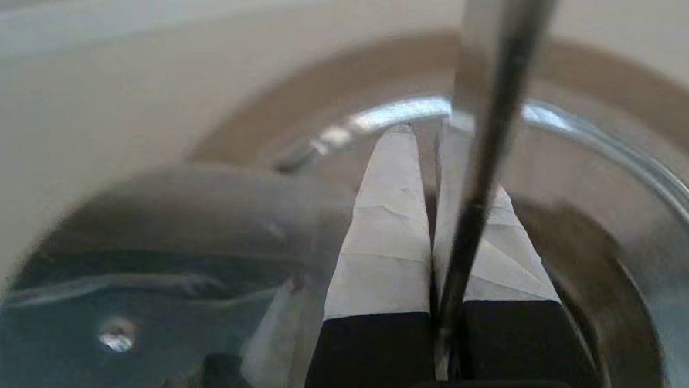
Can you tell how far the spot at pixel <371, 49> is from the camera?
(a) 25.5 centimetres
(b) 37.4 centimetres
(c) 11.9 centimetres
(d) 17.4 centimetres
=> (a) 25.5 centimetres
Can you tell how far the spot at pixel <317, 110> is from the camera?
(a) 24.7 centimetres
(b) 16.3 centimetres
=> (a) 24.7 centimetres
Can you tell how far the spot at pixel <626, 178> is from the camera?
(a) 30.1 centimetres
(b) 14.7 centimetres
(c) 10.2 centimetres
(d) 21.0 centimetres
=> (d) 21.0 centimetres
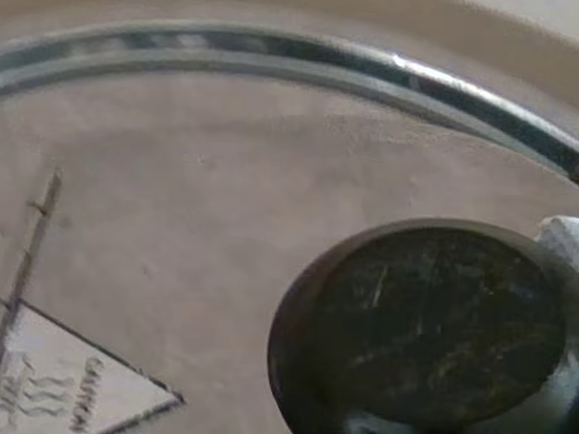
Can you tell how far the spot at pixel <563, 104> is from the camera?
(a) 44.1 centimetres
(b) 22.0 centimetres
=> (b) 22.0 centimetres
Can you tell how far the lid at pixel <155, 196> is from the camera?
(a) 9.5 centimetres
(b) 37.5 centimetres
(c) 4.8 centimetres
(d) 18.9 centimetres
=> (d) 18.9 centimetres
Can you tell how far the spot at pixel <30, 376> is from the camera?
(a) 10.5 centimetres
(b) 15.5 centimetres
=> (b) 15.5 centimetres
